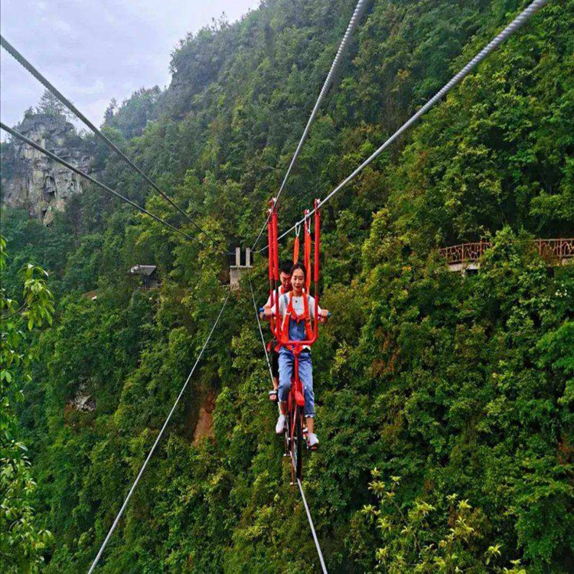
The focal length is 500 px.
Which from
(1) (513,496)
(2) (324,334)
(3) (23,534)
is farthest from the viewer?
(2) (324,334)

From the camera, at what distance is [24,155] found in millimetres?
30156

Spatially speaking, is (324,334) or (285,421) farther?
(324,334)

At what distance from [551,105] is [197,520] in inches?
442

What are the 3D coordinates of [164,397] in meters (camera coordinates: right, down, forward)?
(-3.67, 3.30, 14.89)

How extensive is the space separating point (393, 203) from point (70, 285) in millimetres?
18805

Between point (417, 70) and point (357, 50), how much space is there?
3666mm

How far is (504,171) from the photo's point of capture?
870 centimetres

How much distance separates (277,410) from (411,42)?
34.4 ft

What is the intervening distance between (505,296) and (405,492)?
3.33 metres

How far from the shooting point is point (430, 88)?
12.5 metres

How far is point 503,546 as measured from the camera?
20.3ft

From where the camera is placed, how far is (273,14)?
2483 cm

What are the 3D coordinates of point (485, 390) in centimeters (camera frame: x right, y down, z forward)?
(294, 153, 737)

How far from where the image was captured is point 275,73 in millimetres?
20062

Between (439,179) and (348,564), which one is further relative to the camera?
(439,179)

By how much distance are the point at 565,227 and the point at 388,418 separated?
434 cm

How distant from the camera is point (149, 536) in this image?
41.6 ft

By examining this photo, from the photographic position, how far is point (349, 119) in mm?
14758

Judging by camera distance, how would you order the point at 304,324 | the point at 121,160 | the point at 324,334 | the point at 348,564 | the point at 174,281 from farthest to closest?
the point at 121,160 > the point at 174,281 > the point at 324,334 > the point at 348,564 > the point at 304,324

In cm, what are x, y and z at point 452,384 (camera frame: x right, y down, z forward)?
(257, 151, 774)

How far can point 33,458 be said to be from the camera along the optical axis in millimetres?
18547

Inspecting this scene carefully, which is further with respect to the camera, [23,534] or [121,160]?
[121,160]
